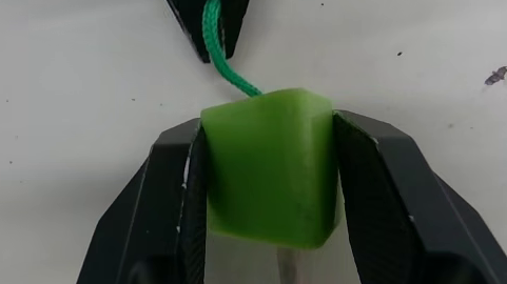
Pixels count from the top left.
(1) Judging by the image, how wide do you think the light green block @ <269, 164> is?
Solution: 2.7 centimetres.
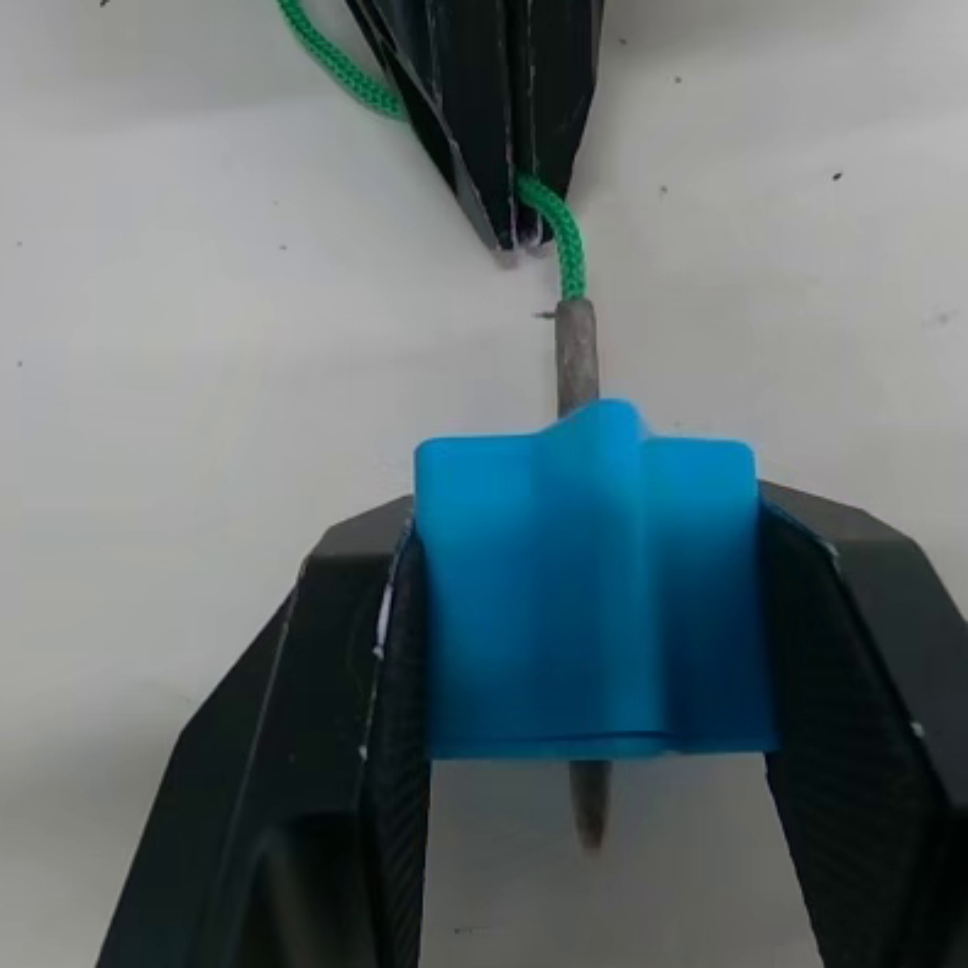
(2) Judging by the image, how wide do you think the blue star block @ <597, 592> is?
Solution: 2.8 centimetres.
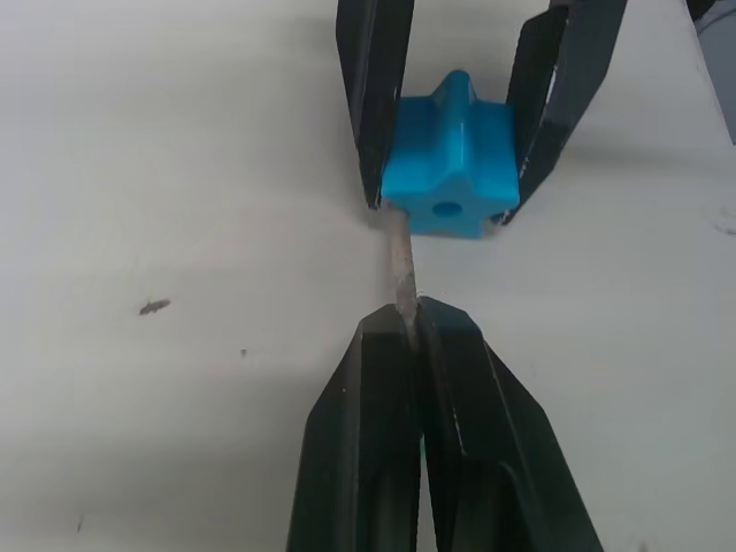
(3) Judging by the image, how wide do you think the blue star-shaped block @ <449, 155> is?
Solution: 2.8 centimetres.
